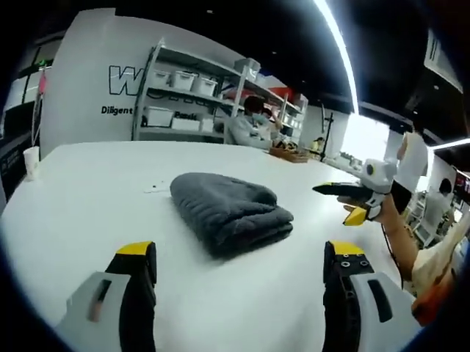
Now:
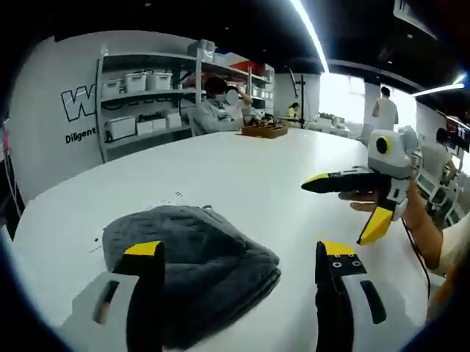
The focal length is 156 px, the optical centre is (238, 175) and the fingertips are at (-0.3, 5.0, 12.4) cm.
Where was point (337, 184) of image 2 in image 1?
[336, 190]
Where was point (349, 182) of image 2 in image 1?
[344, 190]
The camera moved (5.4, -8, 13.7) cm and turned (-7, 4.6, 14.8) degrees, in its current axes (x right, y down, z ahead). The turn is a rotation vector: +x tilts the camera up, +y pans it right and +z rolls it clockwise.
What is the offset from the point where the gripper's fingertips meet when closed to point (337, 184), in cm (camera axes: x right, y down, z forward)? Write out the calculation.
Match in image 1: (336, 190)
Lens distortion: too large to triangulate
Estimated depth ≈ 20.5 cm
Right of the camera ≈ 15.3 cm
Down from the camera ≈ 1.3 cm
Offset = (right, down, depth) − fingertips = (15.3, 1.3, 20.5) − (-0.3, 5.0, 12.4) = (15.6, -3.7, 8.1) cm
Between the fingers? no
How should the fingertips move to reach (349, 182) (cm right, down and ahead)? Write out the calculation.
Match in image 1: (344, 190)
Lens distortion: too large to triangulate
Estimated depth ≈ 19.2 cm
Right of the camera ≈ 16.8 cm
Down from the camera ≈ 1.1 cm
Offset = (right, down, depth) − fingertips = (16.8, 1.1, 19.2) − (-0.3, 5.0, 12.4) = (17.1, -3.9, 6.8) cm
Between the fingers? no
